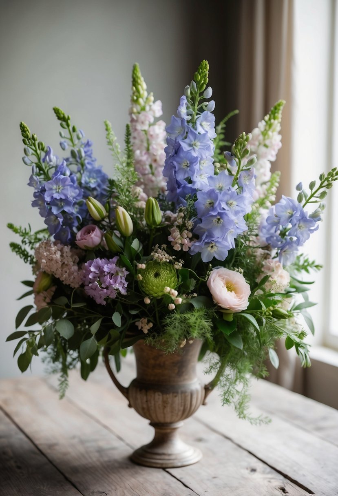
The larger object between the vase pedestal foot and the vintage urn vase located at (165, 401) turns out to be the vintage urn vase.
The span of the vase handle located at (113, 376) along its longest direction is 0.1m.
